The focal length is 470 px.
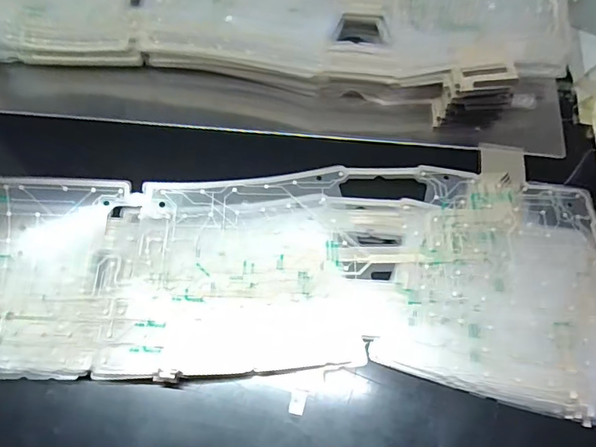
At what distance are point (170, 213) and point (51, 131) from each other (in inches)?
7.98

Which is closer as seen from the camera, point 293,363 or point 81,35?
point 293,363

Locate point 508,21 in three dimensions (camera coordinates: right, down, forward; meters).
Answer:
(0.157, -0.148, 0.383)

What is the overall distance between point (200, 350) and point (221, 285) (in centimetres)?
4.5

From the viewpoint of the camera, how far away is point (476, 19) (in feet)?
1.270

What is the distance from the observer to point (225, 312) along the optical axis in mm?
295

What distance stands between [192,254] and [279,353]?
0.288ft

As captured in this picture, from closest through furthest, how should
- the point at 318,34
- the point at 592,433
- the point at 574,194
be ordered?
the point at 592,433
the point at 574,194
the point at 318,34

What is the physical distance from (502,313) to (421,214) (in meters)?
0.084

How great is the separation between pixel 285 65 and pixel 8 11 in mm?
228

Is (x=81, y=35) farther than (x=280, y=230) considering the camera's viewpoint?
Yes

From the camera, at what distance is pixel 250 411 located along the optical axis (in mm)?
280

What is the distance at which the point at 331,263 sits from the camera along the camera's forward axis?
0.318 m

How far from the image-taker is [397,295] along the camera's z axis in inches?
12.10

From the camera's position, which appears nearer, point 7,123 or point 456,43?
point 456,43

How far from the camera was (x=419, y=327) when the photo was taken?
0.299m

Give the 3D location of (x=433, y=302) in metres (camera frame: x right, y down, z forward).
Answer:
(0.087, 0.052, 0.305)

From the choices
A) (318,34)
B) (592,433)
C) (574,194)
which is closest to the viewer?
(592,433)

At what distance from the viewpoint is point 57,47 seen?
0.392m

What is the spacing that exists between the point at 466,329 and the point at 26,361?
0.907ft

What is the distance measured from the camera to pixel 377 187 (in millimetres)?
350

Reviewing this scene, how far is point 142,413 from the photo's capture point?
27.8 centimetres

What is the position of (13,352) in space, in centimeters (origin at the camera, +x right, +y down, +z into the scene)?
(-17.9, 8.2, 28.5)
